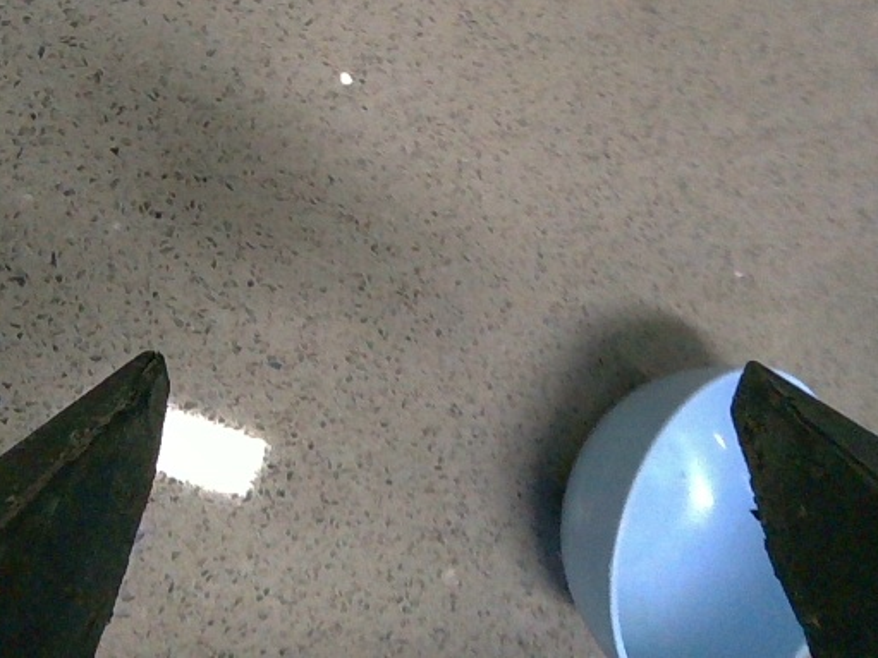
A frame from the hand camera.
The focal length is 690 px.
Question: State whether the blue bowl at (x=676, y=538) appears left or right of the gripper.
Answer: The answer is right.

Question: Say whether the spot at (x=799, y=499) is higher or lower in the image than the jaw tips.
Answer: In the image, the spot at (x=799, y=499) appears lower than the jaw tips.

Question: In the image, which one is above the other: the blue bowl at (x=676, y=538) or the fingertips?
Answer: In the image, the fingertips are above the blue bowl at (x=676, y=538).

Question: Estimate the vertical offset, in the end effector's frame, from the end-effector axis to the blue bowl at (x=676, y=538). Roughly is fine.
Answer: You'd move 19 cm down.

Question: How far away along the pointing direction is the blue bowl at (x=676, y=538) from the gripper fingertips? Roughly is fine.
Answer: 12 cm from the fingertips.

